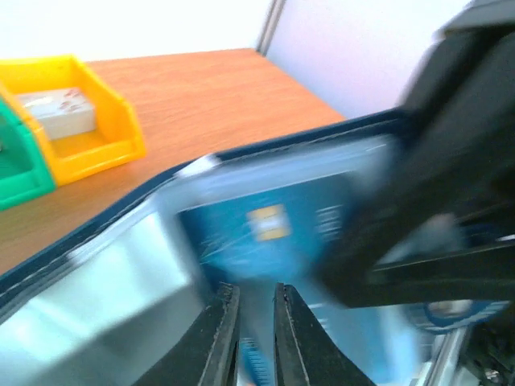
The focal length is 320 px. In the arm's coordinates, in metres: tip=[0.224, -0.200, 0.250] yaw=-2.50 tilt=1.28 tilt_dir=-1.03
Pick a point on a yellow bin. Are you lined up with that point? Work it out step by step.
Yellow bin: at (77, 156)
Where the gripper would land if it went straight down: (253, 307)
Offset right in the image ≈ -0.158 m
Offset up in the image ≈ 0.241 m
Image right, in the arm's axes = (cos(yaw), sin(yaw)) = (cos(-2.50), sin(-2.50)) = (-0.801, -0.598)
Image up, in the arm's axes = (-sin(yaw), cos(yaw)) = (0.598, -0.801)
Move = offset right × image right + offset up × image up = -0.158 × (-0.801, -0.598) + 0.241 × (0.598, -0.801) = (0.271, -0.099) m
New position = tip + move = (0.224, -0.200) + (0.271, -0.099) = (0.495, -0.299) m
Distance to move = √(0.271² + (-0.099)²) = 0.289 m
Lined up (within 0.02 m)? 0.289 ≥ 0.02, so no
